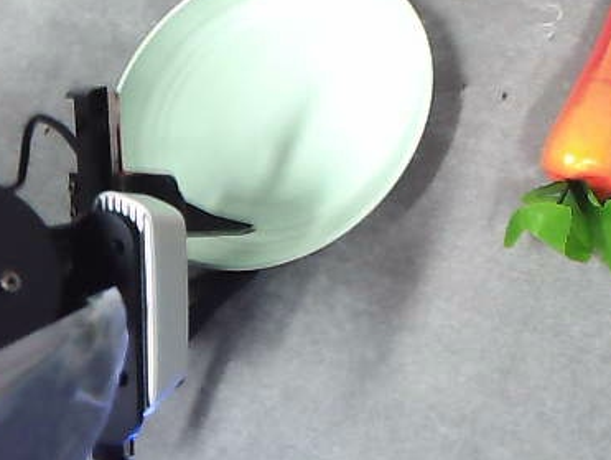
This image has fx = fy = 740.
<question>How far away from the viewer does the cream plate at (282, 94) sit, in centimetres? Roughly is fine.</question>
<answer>45 centimetres</answer>
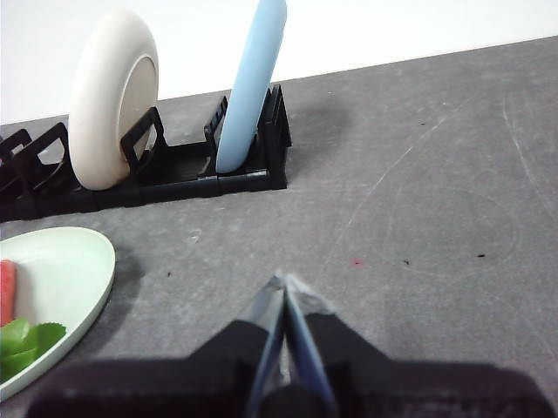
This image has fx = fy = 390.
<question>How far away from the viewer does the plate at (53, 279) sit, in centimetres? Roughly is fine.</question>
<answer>36 centimetres</answer>
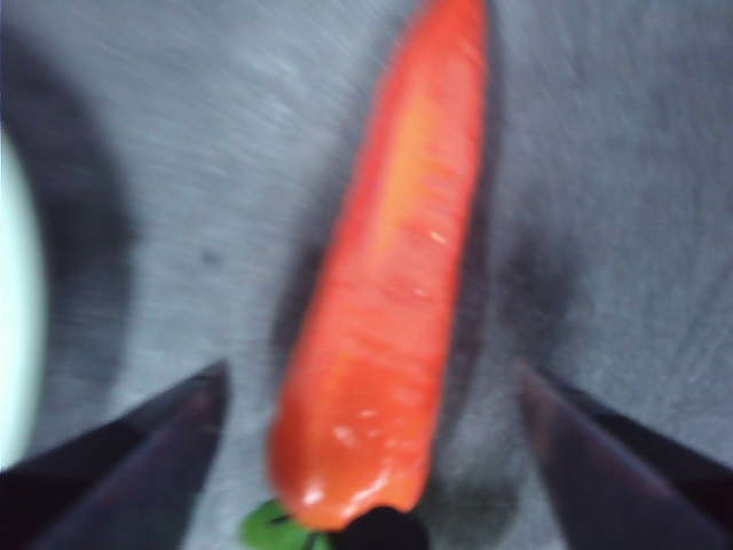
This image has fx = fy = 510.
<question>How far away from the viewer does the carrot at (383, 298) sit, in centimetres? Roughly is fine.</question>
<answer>12 centimetres</answer>
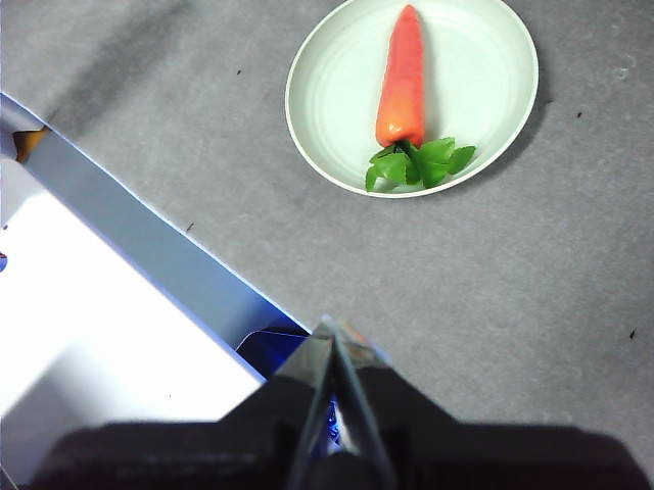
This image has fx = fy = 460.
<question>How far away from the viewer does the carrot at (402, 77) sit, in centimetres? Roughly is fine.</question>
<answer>36 centimetres</answer>
